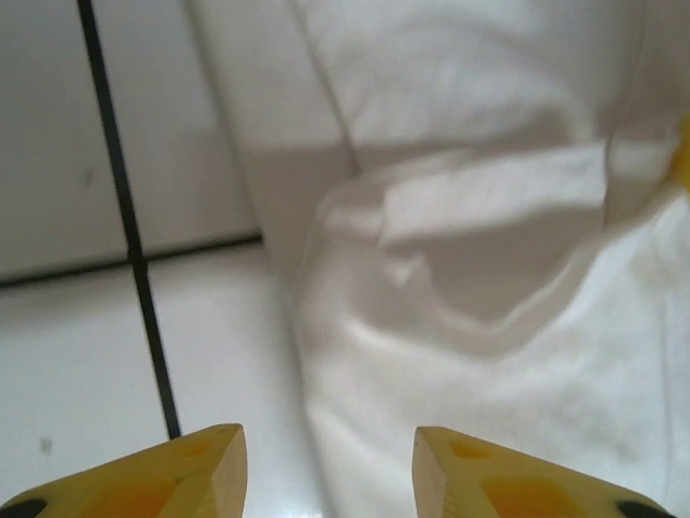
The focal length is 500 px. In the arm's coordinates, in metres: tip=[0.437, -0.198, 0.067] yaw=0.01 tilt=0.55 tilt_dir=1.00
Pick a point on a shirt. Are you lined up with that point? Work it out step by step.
Shirt: at (488, 280)
Where the gripper would land: (267, 382)
Gap right in the image: about 0.076 m
Gap up in the image: about 0.030 m
Image right, in the arm's axes = (cos(yaw), sin(yaw)) = (cos(0.01), sin(0.01)) = (1.000, 0.010)
Image up, in the arm's axes = (-sin(yaw), cos(yaw)) = (-0.010, 1.000)
Move = gap right * image right + gap up * image up = 0.076 * (1.000, 0.010) + 0.030 * (-0.010, 1.000) = (0.076, 0.031) m
Target = tip + move = (0.437, -0.198) + (0.076, 0.031) = (0.513, -0.167) m
Distance to move = sqrt(0.076^2 + 0.031^2) = 0.082 m
Lined up (within 0.02 m)? 0.082 >= 0.02, so no
